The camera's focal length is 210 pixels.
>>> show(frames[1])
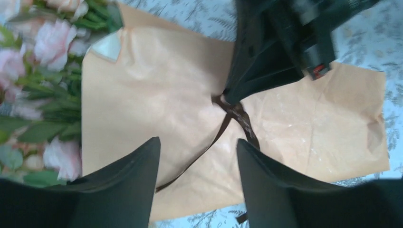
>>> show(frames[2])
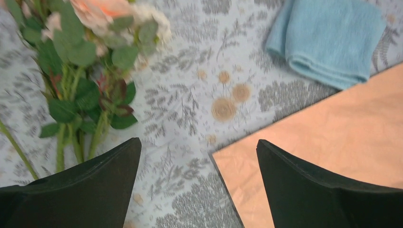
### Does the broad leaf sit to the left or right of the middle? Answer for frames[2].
left

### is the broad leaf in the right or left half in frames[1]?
left

